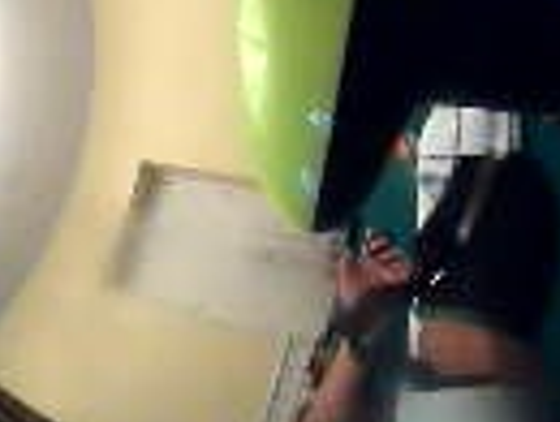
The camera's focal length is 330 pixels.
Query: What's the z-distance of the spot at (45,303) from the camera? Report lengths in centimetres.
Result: 300.7 centimetres.
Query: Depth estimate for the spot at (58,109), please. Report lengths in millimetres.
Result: 3176 millimetres.
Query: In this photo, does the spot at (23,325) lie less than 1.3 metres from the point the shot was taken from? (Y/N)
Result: N.
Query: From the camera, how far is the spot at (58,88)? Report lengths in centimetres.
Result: 308.1 centimetres.
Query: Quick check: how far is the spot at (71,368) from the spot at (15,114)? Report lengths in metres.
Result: 2.650 metres.
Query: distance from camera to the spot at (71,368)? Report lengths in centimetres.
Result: 264.4 centimetres.
